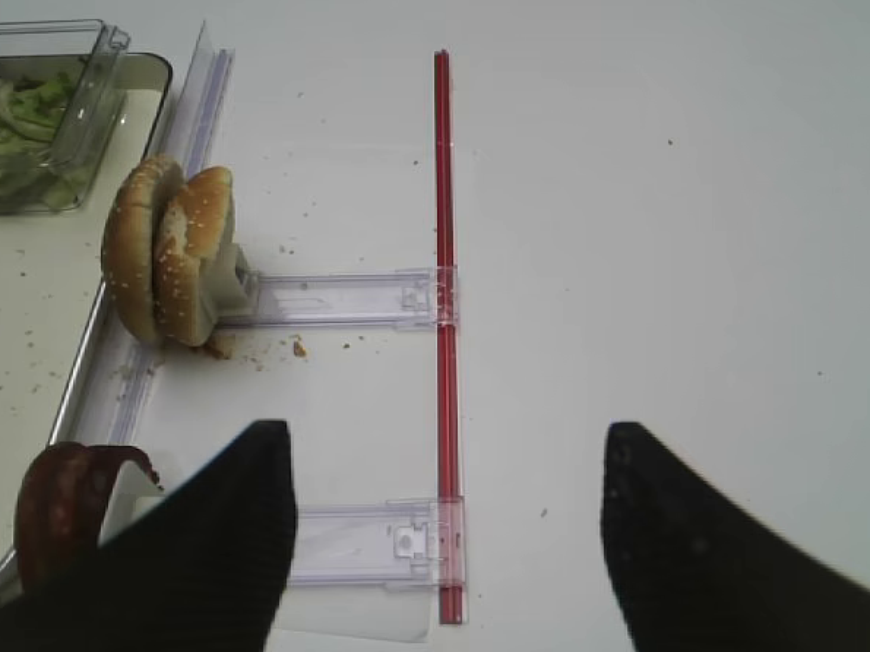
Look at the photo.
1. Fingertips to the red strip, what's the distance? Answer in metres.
0.256
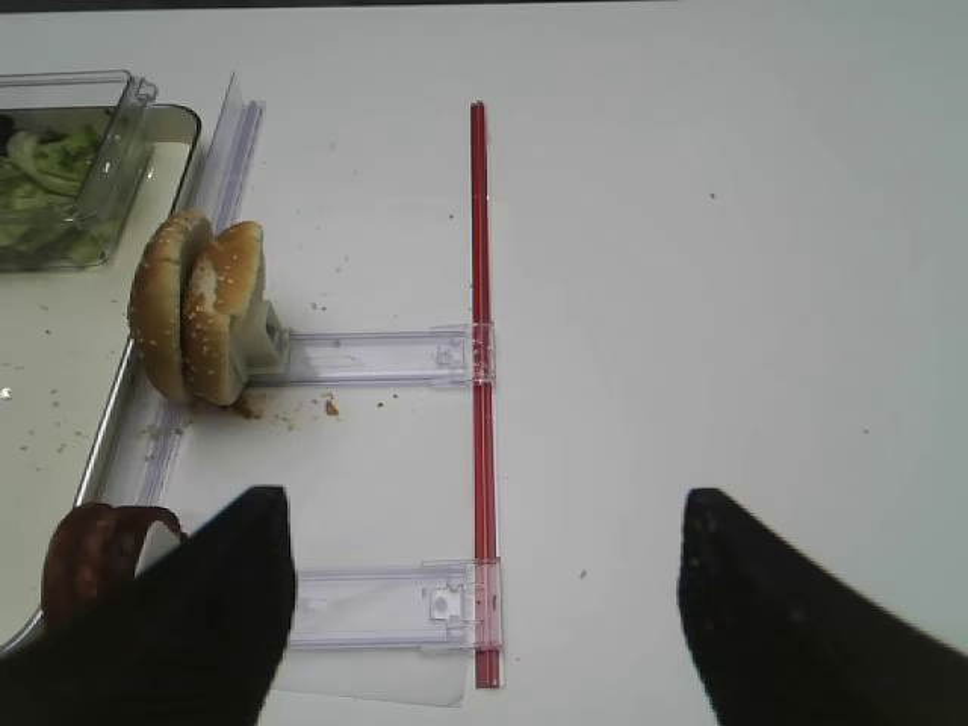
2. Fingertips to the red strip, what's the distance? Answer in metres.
0.241
